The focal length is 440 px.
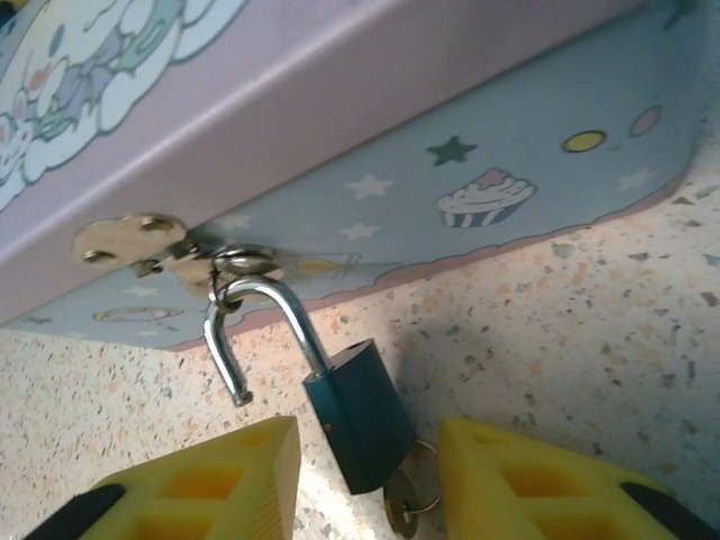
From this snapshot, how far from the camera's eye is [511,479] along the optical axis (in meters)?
0.072

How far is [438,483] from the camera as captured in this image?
9.8 centimetres

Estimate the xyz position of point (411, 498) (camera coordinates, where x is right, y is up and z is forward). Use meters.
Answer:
(0.011, -0.051, 0.099)

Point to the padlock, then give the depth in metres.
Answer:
[358,425], 0.083 metres

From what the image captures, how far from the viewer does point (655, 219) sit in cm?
8.7

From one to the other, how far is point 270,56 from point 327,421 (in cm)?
6.3

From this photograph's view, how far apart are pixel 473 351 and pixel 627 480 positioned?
4.1 centimetres

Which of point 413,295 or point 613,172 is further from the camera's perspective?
point 413,295

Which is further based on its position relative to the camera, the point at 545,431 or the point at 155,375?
the point at 155,375

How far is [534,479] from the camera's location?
0.237ft

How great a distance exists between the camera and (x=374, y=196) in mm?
71

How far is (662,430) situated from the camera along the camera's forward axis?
0.079 m

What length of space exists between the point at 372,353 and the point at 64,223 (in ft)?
0.194

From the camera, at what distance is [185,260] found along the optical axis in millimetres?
80

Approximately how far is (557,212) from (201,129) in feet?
0.216

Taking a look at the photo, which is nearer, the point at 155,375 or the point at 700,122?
the point at 700,122

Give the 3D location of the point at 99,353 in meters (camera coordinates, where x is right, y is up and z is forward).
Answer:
(-0.113, -0.034, 0.189)

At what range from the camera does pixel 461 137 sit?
60 millimetres
